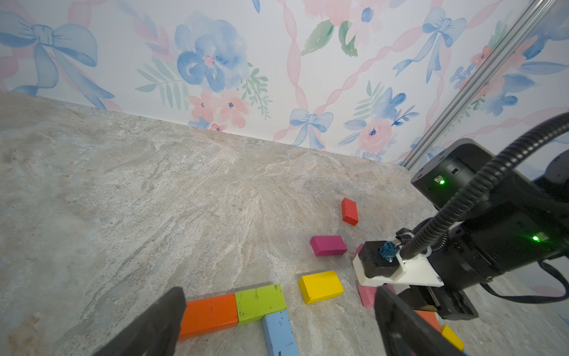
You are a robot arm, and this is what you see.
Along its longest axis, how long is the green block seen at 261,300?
~5.6 cm.
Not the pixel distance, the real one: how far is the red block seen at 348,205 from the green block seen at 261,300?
~27.1 cm.
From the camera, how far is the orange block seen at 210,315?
~20.5 cm.
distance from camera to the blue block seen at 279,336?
~21.3 cm.
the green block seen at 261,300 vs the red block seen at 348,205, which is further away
The red block.
